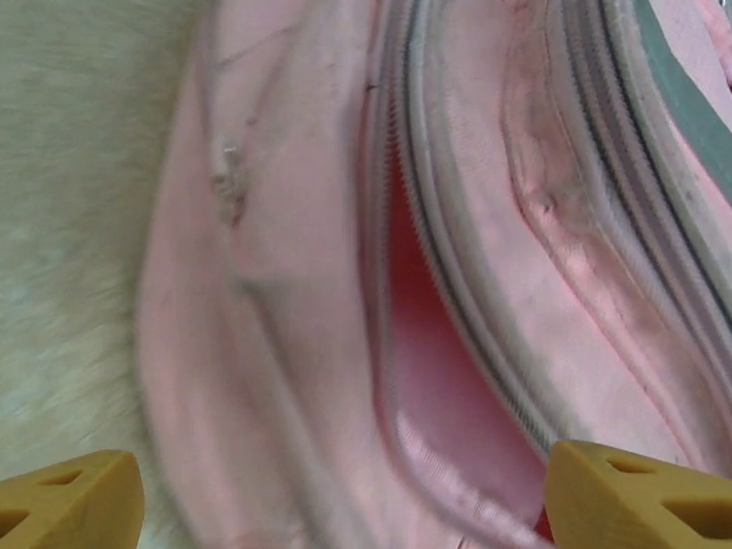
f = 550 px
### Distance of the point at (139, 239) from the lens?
0.174 m.

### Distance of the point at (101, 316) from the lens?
0.163 m.

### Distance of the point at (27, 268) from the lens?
0.151 m.

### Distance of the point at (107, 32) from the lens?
0.177 m.

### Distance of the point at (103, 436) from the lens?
0.159 m.

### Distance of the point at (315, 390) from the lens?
0.129 m.

